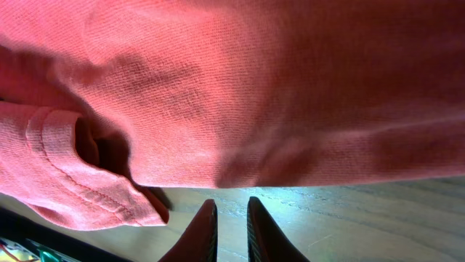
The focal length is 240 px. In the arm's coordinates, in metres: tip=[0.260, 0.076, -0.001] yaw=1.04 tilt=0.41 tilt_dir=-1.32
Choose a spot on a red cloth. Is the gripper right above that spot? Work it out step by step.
Red cloth: pixel (240, 93)
Going straight down, the gripper lands at: (239, 187)
Error right in the picture ≈ -0.001 m
Error up in the picture ≈ 0.053 m
Picture right, in the arm's axes = (cos(yaw), sin(yaw)) = (cos(1.04), sin(1.04)) = (0.506, 0.862)
Picture up, in the arm's axes = (-sin(yaw), cos(yaw)) = (-0.862, 0.506)
Move = error right × picture right + error up × picture up = -0.001 × (0.506, 0.862) + 0.053 × (-0.862, 0.506) = (-0.046, 0.026) m
Target = tip + move = (0.260, 0.076) + (-0.046, 0.026) = (0.214, 0.102) m
Distance to move = √((-0.046)² + 0.026²) = 0.053 m
Lined up (within 0.02 m)? 0.053 ≥ 0.02, so no
